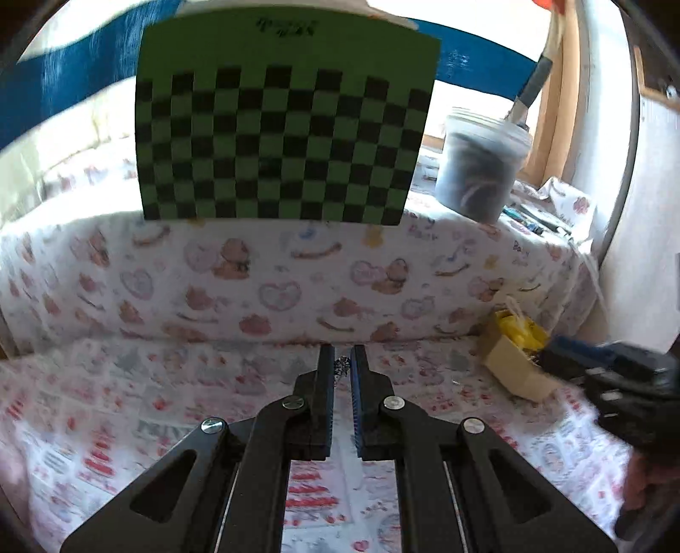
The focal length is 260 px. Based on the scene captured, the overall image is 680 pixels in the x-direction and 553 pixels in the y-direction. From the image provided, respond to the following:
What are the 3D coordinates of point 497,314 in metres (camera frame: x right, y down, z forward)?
(0.188, 0.035, 0.265)

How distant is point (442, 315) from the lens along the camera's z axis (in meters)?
0.269

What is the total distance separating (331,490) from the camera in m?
0.143

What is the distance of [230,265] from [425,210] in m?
0.163

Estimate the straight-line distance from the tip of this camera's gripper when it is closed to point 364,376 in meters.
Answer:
0.040

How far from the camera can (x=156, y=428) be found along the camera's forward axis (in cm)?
14.6

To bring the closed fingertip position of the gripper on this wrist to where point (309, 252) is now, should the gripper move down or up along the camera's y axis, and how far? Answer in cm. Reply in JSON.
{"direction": "up", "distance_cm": 5.9}

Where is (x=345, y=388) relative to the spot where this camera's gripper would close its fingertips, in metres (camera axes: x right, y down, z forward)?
(0.007, 0.059, 0.092)

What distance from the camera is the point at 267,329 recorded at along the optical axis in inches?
9.37

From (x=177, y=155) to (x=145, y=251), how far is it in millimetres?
93

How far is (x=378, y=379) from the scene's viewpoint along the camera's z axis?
92 millimetres

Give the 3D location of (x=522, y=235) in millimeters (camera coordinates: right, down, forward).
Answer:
(198, -52, 225)

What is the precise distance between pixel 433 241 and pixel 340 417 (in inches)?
6.53

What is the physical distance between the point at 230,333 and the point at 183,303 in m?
0.055

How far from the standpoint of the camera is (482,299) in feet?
0.876

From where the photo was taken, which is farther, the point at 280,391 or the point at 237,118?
the point at 280,391

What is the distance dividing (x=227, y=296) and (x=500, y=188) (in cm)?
27.2

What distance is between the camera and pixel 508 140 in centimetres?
17.0

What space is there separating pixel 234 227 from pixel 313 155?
0.078m

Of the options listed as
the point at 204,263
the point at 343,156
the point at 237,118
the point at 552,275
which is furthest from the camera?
the point at 552,275

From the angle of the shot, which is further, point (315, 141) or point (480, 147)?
point (480, 147)

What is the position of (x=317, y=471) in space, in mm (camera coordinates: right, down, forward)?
(-15, 136, 154)

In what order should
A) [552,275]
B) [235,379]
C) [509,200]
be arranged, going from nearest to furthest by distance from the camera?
[235,379], [552,275], [509,200]

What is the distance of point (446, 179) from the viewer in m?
0.229

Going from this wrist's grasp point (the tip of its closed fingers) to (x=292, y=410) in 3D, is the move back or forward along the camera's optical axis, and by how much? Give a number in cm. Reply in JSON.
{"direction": "back", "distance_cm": 6.1}

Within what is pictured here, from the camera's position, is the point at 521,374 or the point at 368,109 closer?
the point at 368,109

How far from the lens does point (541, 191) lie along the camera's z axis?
13.35 inches
